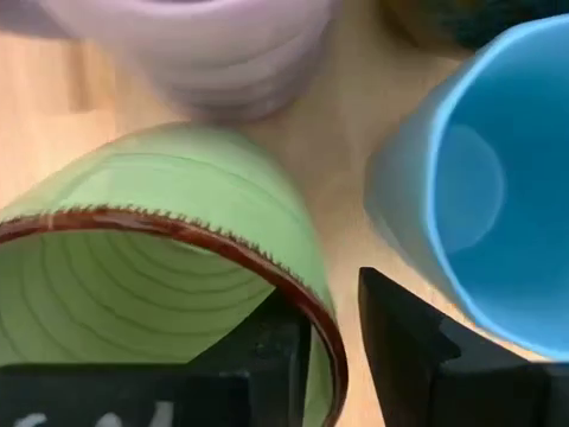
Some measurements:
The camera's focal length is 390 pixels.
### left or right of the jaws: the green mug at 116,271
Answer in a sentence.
To reach the green mug at 116,271, the hand has to go left.

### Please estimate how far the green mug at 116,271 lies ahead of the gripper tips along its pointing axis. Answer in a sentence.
The approach-axis offset between the TCP and the green mug at 116,271 is 3.2 cm.

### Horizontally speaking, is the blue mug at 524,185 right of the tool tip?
yes

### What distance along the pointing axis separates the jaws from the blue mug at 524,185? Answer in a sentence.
Moving straight along its axis, the tool tip reaches the level of the blue mug at 524,185 after 6.5 cm.

